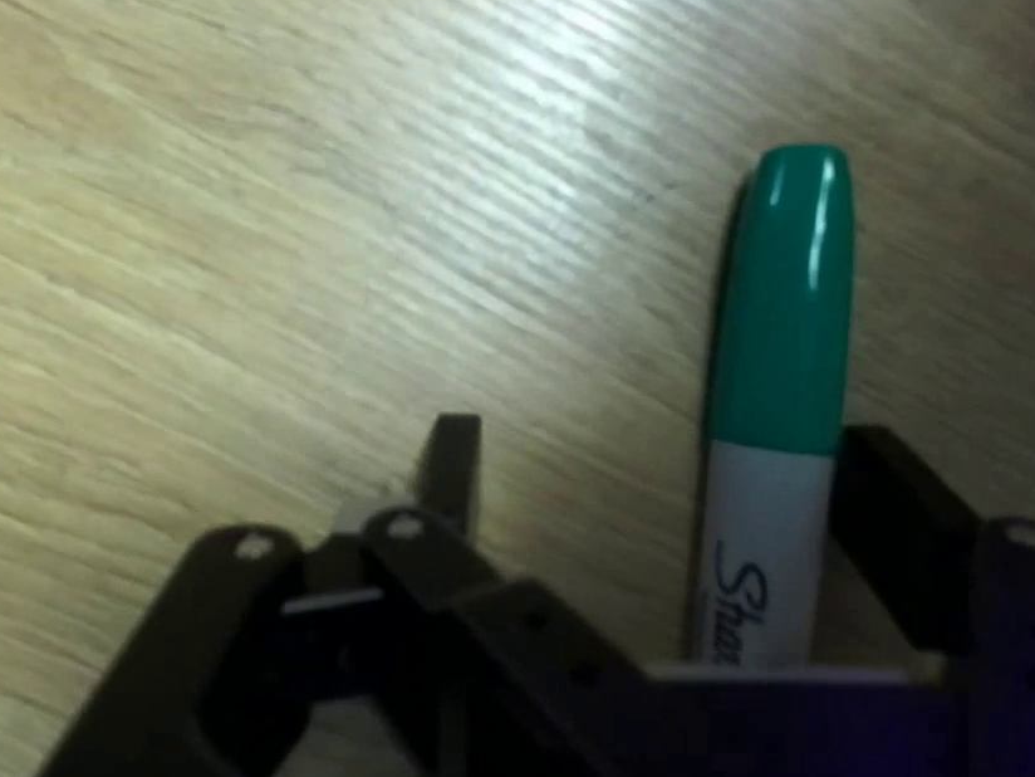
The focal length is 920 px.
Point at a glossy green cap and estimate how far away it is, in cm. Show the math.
Location: (775, 404)
Opposite edges: (772, 449), (797, 146)
Span in pixels = sqrt((797 - 772)^2 + (449 - 146)^2) = 304 px
Real span: about 5.0 cm
Depth = focal length * real span / span in pixels = 920 * 5.0 / 304 = 15.1 cm
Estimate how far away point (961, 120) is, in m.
0.165
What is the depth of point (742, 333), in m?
0.152
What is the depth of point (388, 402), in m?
0.162
